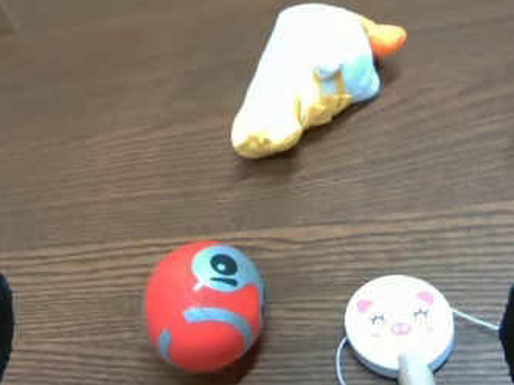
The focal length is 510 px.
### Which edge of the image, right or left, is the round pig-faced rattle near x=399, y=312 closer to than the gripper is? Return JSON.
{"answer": "right"}

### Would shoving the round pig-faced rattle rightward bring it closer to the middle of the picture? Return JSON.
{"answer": "no"}

